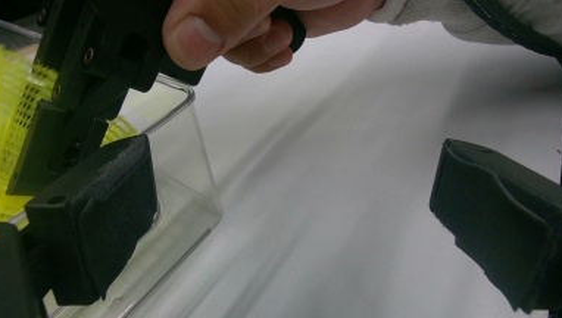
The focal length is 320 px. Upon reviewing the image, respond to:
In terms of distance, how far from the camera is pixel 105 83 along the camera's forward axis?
106 mm

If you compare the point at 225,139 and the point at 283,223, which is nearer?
the point at 283,223

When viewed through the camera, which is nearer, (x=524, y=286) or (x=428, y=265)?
(x=524, y=286)

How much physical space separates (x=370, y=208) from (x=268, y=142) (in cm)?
8.3

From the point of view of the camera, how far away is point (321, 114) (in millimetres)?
242

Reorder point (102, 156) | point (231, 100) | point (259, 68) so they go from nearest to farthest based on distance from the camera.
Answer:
point (102, 156) < point (259, 68) < point (231, 100)

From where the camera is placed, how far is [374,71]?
28.3 centimetres

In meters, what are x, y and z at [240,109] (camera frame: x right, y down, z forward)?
(-0.032, -0.039, 0.254)

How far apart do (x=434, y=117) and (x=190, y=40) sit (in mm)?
191

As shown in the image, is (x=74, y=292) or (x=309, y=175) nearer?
(x=74, y=292)

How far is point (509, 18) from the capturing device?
18.3cm

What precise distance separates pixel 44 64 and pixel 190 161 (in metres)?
0.064

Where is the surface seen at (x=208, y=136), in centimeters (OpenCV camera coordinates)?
(-5.3, -1.6, 23.1)

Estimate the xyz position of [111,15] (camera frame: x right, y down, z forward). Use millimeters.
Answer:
(-52, -44, 97)

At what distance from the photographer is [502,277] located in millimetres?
73

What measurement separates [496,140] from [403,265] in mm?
118

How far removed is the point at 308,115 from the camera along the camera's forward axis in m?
0.242

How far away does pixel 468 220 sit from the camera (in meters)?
0.082

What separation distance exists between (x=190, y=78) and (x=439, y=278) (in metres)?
0.138

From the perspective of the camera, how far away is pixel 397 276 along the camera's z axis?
146 millimetres

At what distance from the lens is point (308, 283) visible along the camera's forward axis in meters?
0.146

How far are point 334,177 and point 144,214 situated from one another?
12.8cm

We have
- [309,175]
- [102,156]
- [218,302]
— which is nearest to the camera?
[102,156]
